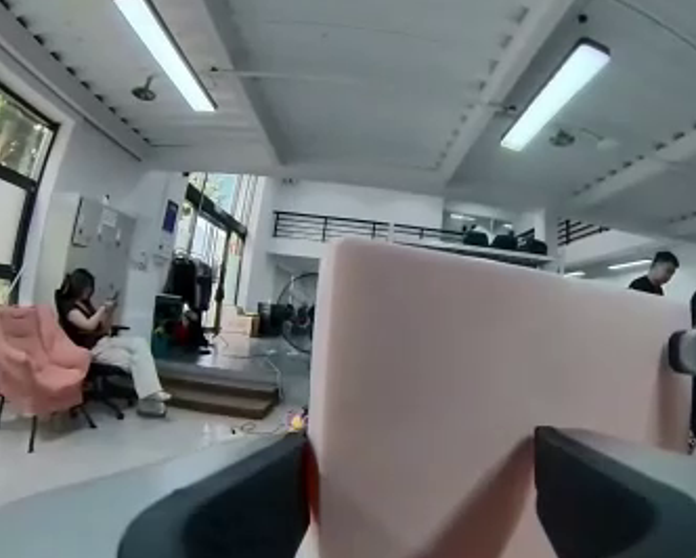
At what distance from the camera does the spot at <546, 244> appear (metres)? Leave out the unit.
=> 3.17
At what distance from the camera does the spot at <273, 382> appear (metres)? Leave out the unit.
=> 3.37
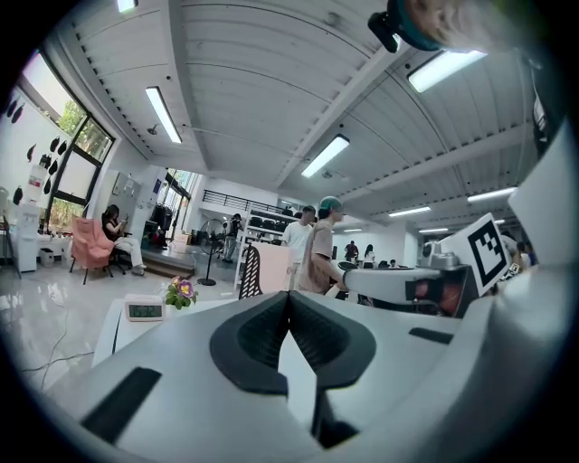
At what distance from the camera does the spot at <223, 186> appear (metres)? Leave out the unit.
=> 5.54
At what distance from the camera does the holder seen at <249, 272> appear (metres)? Leave out the unit.
=> 0.60
